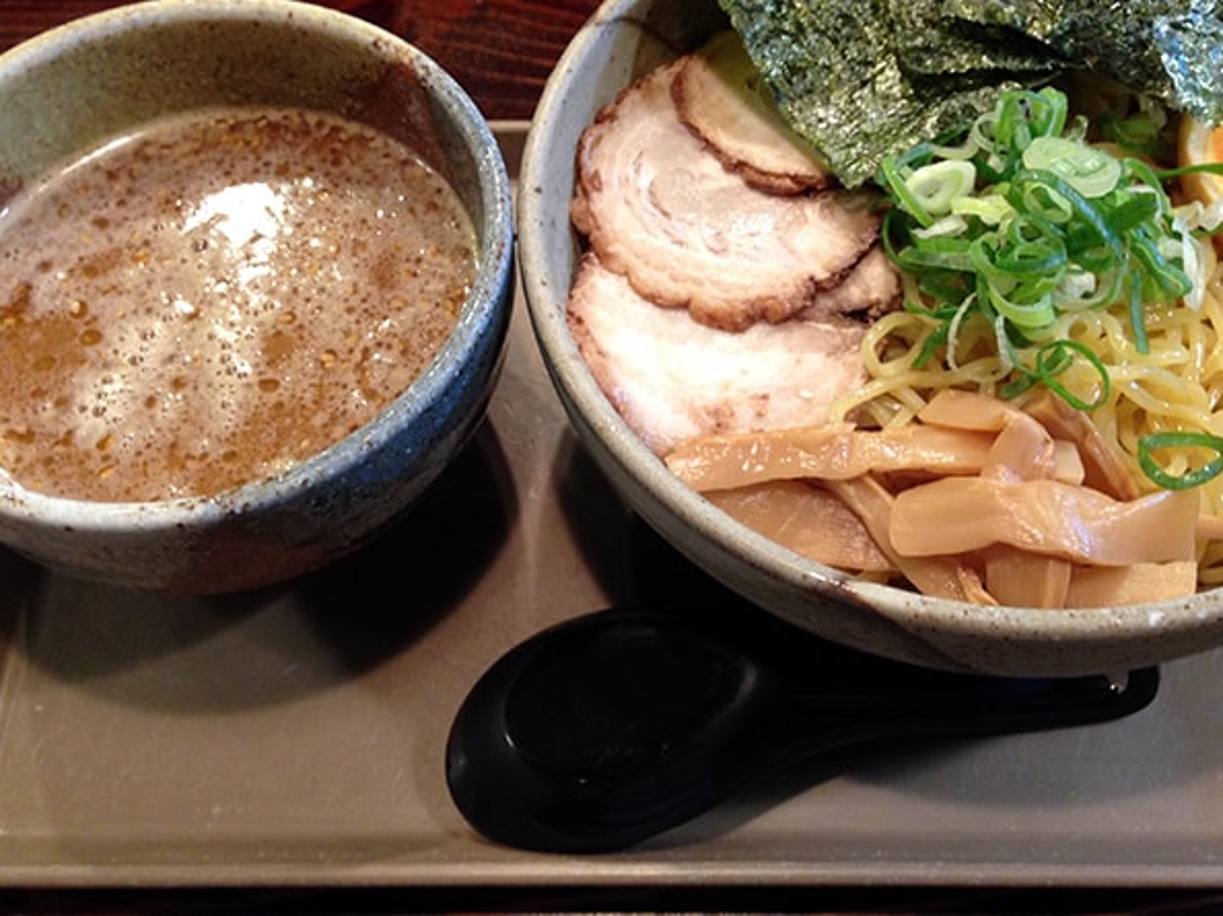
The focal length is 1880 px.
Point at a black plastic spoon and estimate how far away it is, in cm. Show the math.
Location: (705, 721)
Edge pixels: (445, 752), (1156, 672)
Size in pixels = √((1156 - 445)² + (752 - 672)²) = 715 px
Actual size ≈ 14.7 cm
Distance from the camera = focal length × actual size / size in pixels = 1880 × 14.7 / 715 = 38.7 cm
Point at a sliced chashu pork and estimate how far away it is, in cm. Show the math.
Location: (705, 219)
Edge pixels: (577, 153), (834, 283)
Size in pixels = √((834 - 577)² + (283 - 153)²) = 288 px
Actual size ≈ 6.5 cm
Distance from the camera = focal length × actual size / size in pixels = 1880 × 6.5 / 288 = 42.4 cm
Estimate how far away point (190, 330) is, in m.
0.40
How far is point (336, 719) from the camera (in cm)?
39.6
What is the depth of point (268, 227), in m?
0.41
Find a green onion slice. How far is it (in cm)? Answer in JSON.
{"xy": [1182, 443], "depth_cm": 38.1}
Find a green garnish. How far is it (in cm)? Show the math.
Location: (1040, 233)
Edge pixels: (888, 213), (1201, 250)
Size in pixels = √((1201 - 888)² + (250 - 213)²) = 315 px
Actual size ≈ 6.7 cm
Distance from the camera = focal length × actual size / size in pixels = 1880 × 6.7 / 315 = 40.0 cm
